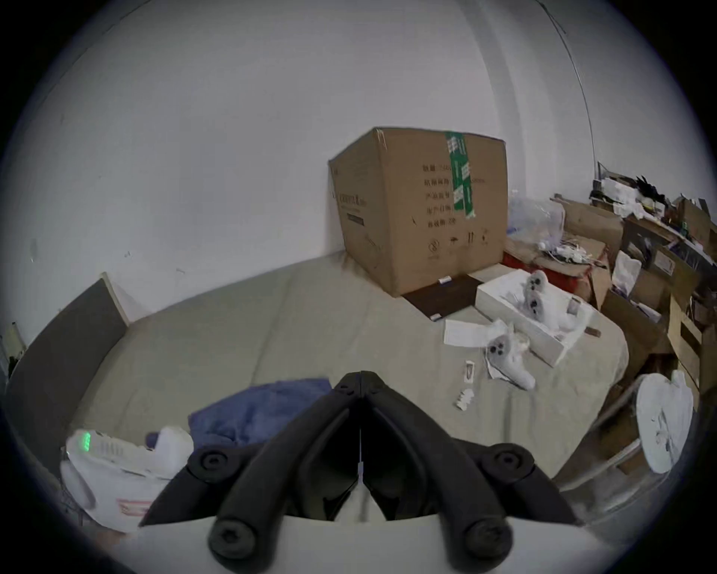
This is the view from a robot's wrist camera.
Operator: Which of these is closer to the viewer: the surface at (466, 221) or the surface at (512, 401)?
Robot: the surface at (512, 401)
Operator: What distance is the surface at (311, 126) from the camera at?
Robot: 84.3 centimetres
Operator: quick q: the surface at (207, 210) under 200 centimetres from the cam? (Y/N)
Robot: Y
